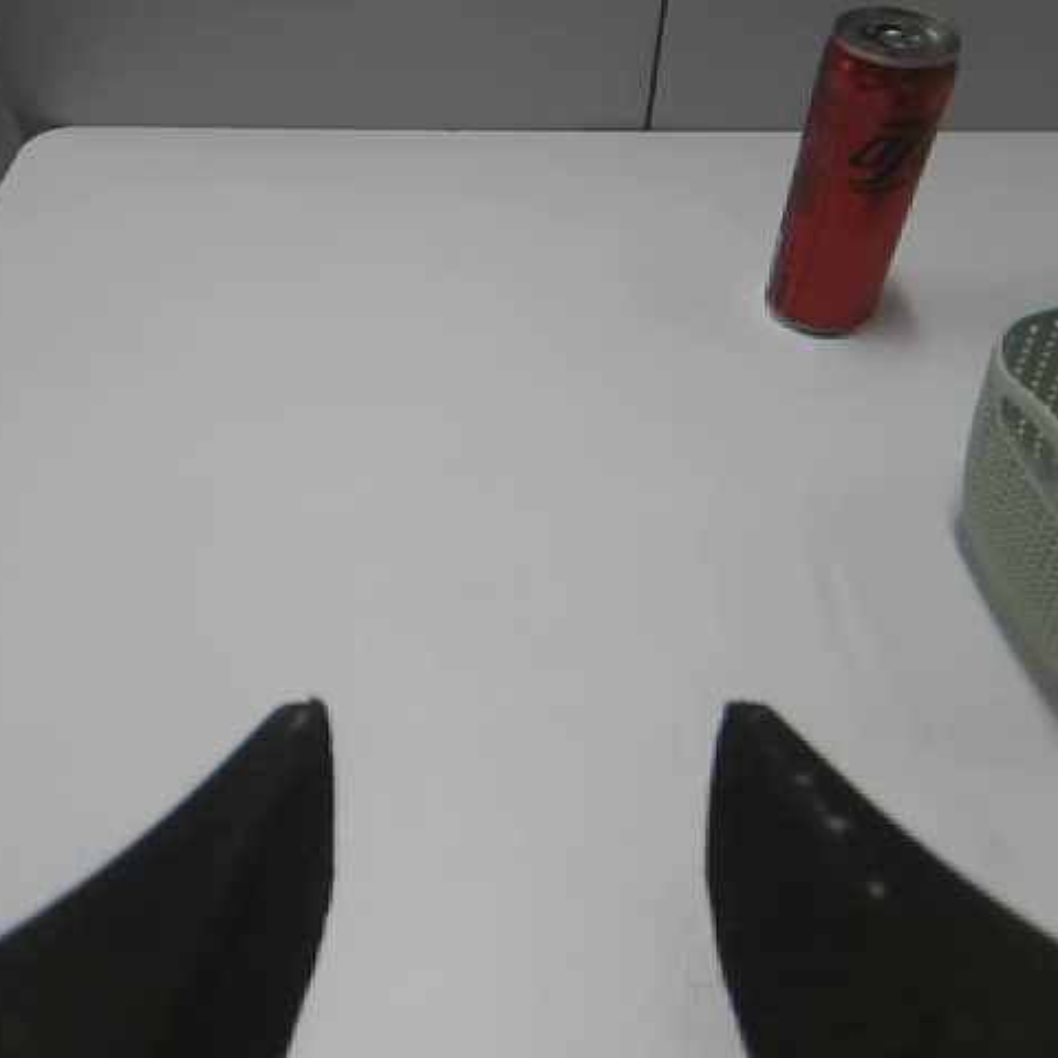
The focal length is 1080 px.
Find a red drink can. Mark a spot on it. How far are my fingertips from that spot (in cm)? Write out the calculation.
Where the fingertips would meet: pixel (516, 778), depth ≈ 12.0 cm
Red drink can: pixel (860, 175), depth ≈ 51.0 cm
Ahead = object depth - fingertip depth = 51.0 - 12.0 = 39.0 cm
Right of the fingertips ≈ 16.8 cm
Down from the fingertips ≈ -18.0 cm
Straight-line distance = sqrt(ahead^2 + right^2 + down^2) = sqrt(39.0^2 + 16.8^2 + (-18.0)^2) = 46.1 cm
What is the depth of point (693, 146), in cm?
68.9
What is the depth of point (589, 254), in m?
0.617
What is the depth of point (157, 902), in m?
0.078
